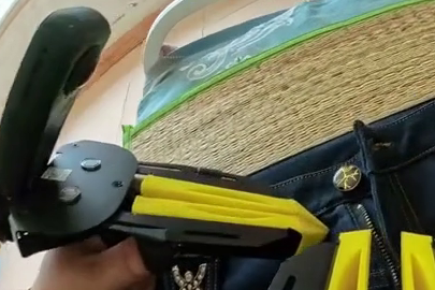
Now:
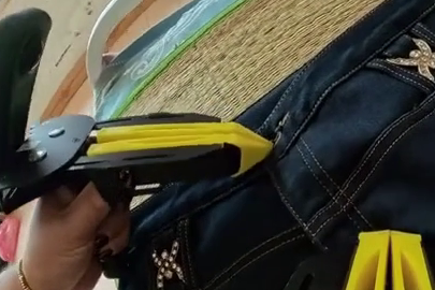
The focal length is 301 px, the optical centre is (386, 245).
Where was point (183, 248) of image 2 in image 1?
[210, 276]
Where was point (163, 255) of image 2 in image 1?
[187, 276]
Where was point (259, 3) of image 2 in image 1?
[330, 42]
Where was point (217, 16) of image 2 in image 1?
[286, 43]
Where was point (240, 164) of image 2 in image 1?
moved
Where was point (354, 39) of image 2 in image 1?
[424, 111]
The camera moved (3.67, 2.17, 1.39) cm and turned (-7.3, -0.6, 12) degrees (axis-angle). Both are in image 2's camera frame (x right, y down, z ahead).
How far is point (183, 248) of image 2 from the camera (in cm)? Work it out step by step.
Same point in image 1: (210, 276)
Lens distortion: too large to triangulate
Depth ~ 23.6 cm
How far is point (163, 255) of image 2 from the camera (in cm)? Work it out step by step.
Same point in image 1: (187, 276)
Lens distortion: too large to triangulate
Depth ~ 23.6 cm
